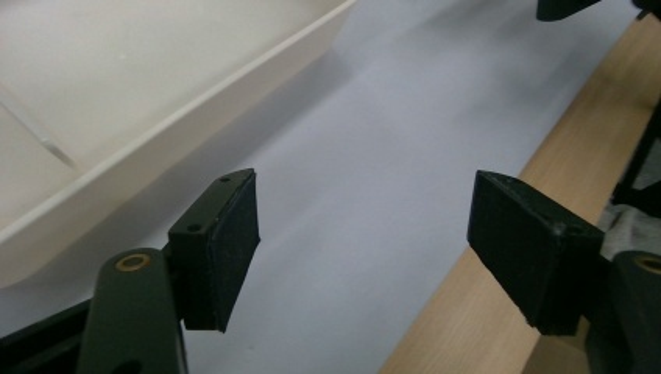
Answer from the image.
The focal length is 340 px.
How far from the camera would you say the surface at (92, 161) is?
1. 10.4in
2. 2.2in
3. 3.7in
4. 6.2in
4. 6.2in
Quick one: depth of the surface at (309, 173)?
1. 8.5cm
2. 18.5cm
2. 18.5cm
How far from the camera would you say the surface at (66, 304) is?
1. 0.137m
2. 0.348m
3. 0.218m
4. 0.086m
1. 0.137m
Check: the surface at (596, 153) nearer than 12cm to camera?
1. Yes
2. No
2. No
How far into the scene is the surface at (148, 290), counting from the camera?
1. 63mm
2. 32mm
1. 63mm
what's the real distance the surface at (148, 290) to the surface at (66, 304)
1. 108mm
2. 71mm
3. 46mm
1. 108mm
